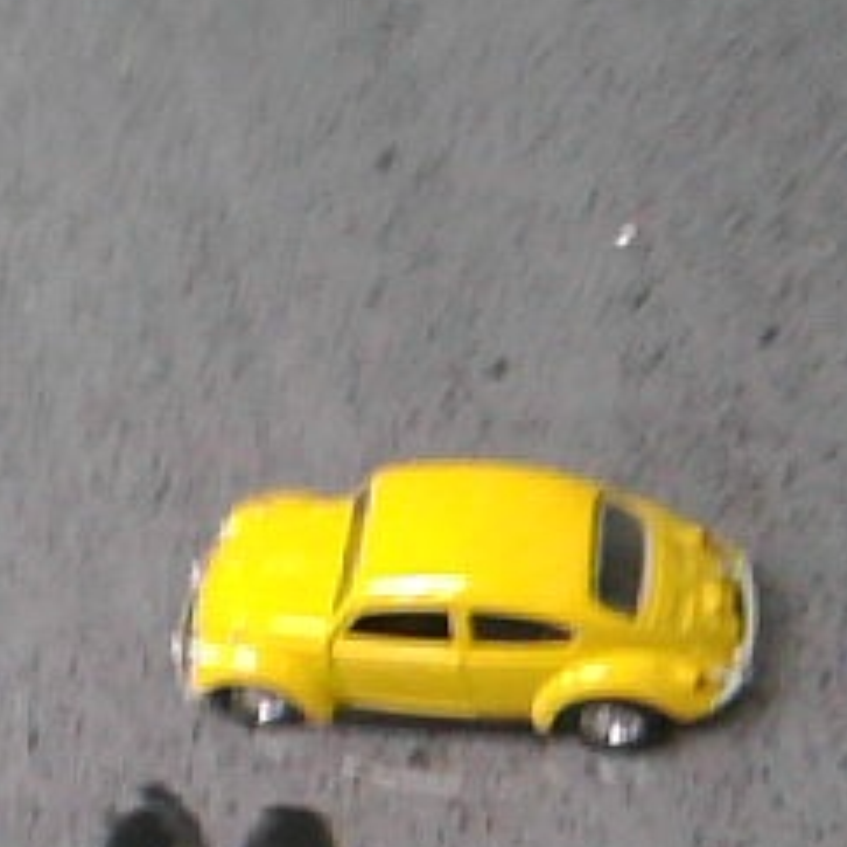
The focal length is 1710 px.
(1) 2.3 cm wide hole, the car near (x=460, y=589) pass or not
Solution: Nope.
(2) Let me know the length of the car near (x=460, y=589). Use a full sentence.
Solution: The true length of the car near (x=460, y=589), not its pixel size, is 11.0 cm.
